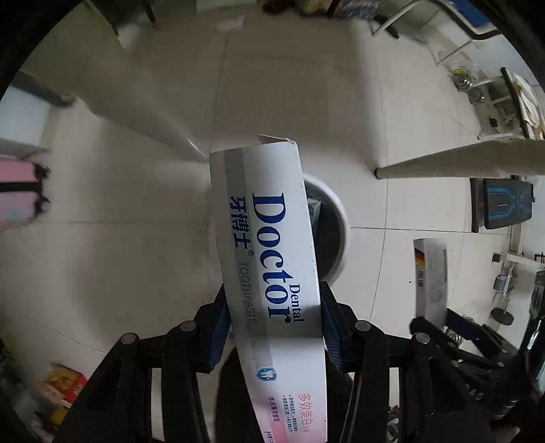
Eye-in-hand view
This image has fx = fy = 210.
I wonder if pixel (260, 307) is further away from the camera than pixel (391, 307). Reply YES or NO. NO
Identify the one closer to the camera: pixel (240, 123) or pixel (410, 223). Closer: pixel (240, 123)
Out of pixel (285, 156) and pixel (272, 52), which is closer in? Pixel (285, 156) is in front.
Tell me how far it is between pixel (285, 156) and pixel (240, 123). approx 570 millimetres
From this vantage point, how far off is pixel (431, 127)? Approximately 635 millimetres.
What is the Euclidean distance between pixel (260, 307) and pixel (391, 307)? roughly 860 millimetres
